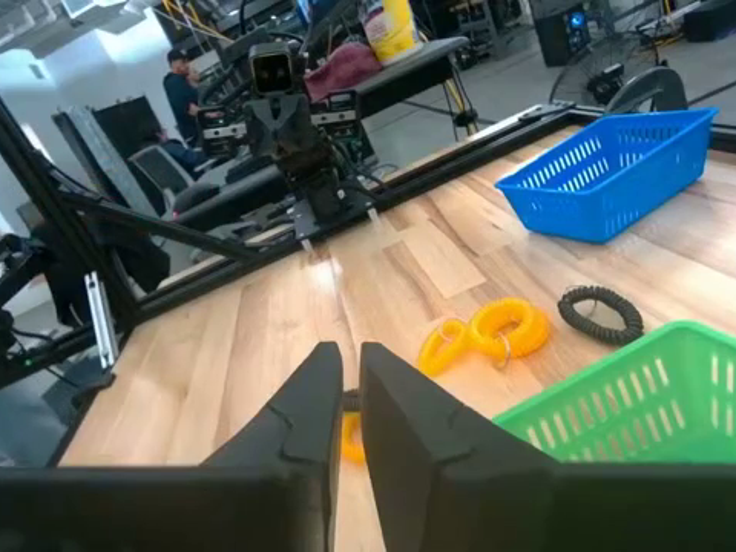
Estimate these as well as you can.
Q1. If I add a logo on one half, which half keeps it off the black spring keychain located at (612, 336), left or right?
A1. left

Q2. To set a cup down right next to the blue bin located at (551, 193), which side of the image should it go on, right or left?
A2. right

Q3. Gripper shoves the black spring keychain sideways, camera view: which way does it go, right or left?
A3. right

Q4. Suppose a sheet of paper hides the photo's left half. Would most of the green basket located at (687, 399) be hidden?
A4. no

